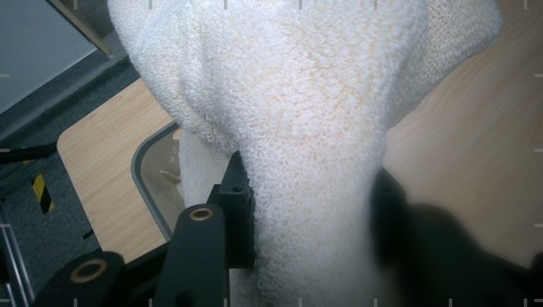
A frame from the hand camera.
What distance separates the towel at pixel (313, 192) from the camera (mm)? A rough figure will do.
76
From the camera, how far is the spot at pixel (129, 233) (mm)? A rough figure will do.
372
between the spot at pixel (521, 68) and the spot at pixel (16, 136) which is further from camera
spot at pixel (16, 136)
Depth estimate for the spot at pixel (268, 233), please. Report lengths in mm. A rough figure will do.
78
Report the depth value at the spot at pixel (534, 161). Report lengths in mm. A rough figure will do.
327
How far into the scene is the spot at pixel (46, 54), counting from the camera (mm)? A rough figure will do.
1153
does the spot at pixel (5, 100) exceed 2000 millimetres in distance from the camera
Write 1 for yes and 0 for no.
0
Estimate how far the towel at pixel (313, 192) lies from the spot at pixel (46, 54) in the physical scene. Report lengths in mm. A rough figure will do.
1499
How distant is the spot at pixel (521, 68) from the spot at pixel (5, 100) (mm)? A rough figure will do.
1673
